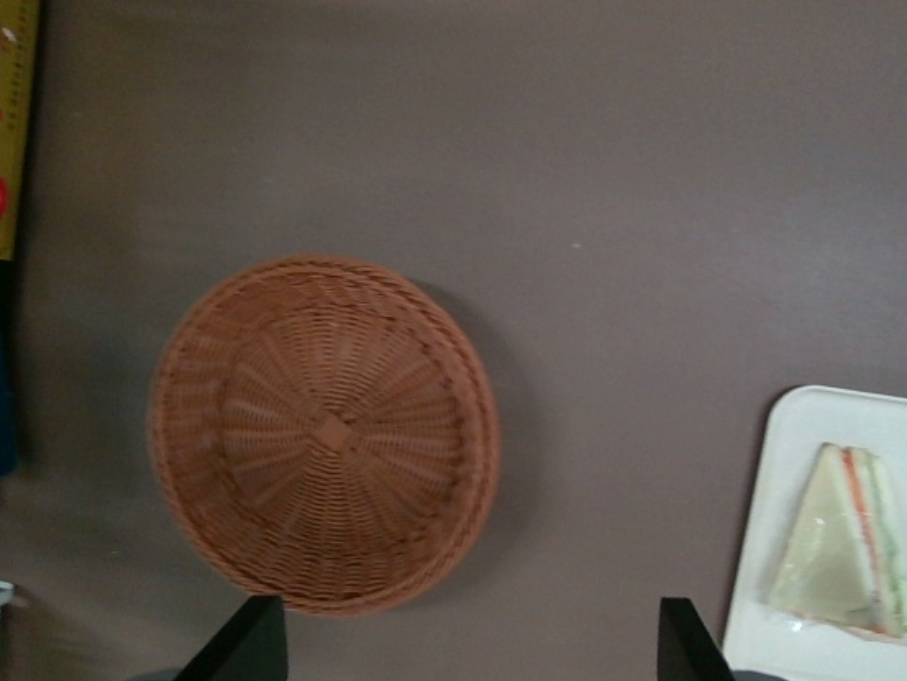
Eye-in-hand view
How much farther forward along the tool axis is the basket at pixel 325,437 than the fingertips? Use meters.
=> 0.383 meters
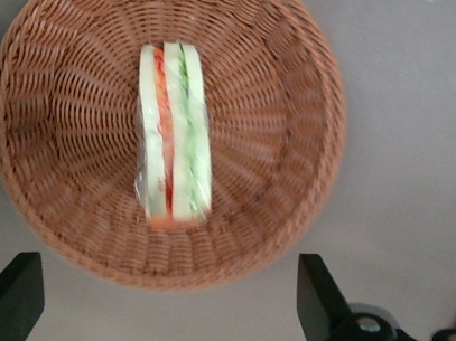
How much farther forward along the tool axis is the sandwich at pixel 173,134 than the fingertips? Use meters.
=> 0.176 meters
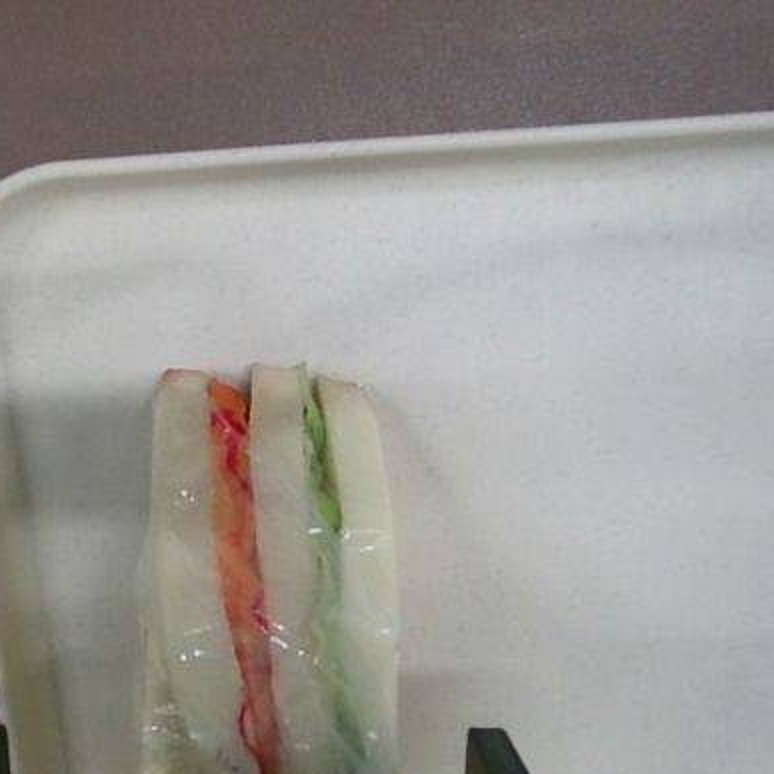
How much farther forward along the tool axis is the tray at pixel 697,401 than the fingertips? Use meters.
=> 0.028 meters
